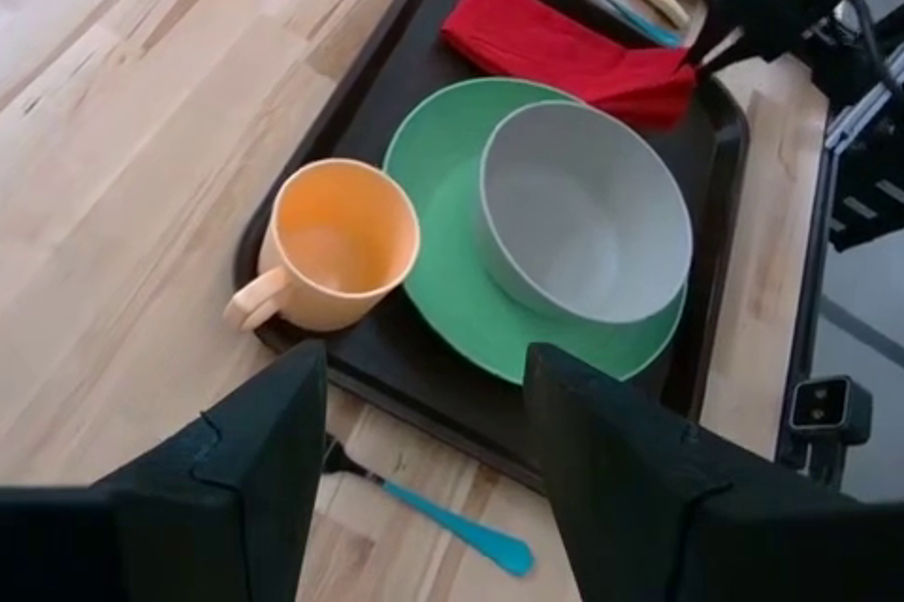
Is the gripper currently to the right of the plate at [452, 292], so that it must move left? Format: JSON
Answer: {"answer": false}
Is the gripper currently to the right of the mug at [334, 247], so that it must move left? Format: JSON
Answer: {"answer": true}
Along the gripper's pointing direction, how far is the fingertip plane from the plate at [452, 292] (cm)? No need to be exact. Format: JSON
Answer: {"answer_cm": 32}
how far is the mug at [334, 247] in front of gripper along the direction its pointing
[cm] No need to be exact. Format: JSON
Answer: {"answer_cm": 31}
